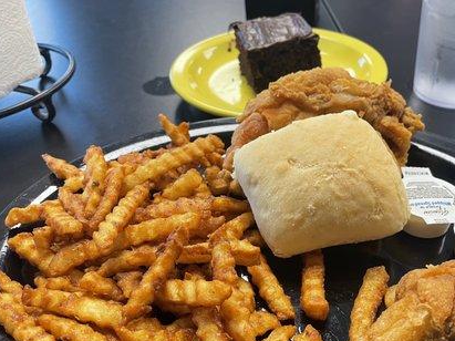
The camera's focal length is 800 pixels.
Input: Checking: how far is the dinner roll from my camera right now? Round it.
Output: 16 inches or so.
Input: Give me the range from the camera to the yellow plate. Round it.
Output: Somewhere near 25 inches.
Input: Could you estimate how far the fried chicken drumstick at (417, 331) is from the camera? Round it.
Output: The camera is 14 inches from the fried chicken drumstick at (417, 331).
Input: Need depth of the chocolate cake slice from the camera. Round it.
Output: It's 24 inches away.
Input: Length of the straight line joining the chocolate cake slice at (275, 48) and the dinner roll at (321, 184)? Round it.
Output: Estimated: 9 inches.
